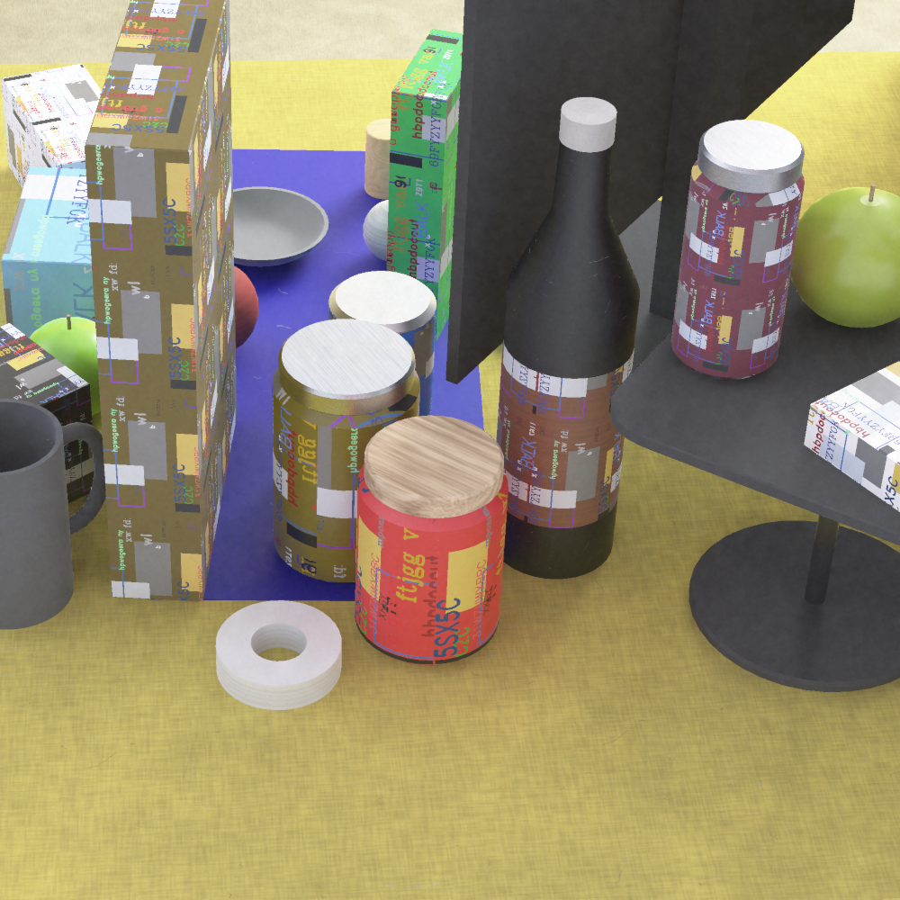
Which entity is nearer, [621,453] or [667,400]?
[667,400]

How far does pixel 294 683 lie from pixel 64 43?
2.539 m

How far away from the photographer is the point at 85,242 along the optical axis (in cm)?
156.3

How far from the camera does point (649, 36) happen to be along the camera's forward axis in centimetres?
146.9

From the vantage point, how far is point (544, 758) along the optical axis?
51.41 inches

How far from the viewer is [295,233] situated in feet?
5.608

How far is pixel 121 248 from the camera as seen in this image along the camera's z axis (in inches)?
48.99

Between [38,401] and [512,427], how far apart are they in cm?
28.5

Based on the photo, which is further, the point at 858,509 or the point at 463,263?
the point at 463,263

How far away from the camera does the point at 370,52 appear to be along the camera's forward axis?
12.142ft

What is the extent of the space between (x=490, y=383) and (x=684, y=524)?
185 mm

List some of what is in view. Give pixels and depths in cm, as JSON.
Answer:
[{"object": "box", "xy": [426, 166], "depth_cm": 153.2}]

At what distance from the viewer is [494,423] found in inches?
60.91

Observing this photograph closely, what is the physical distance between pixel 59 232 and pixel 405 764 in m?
0.481

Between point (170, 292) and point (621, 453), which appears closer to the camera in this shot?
point (170, 292)

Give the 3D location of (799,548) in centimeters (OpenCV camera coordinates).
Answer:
(21.5, 6.0, 144.6)

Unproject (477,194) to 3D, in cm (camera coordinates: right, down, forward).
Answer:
(1.6, -14.5, 133.7)

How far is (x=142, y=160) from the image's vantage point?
121.1 centimetres
